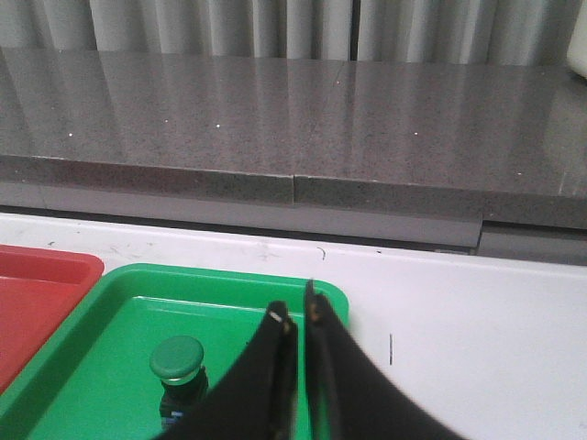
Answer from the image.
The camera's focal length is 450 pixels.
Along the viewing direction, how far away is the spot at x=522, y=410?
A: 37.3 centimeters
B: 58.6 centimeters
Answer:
A: 37.3 centimeters
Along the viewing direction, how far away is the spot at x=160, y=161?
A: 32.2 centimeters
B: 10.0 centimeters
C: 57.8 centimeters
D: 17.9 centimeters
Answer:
C: 57.8 centimeters
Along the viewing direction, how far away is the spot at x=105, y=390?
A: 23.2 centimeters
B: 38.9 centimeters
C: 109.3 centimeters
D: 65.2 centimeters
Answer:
B: 38.9 centimeters
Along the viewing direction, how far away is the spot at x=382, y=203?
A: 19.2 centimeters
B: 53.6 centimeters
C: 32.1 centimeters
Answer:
B: 53.6 centimeters
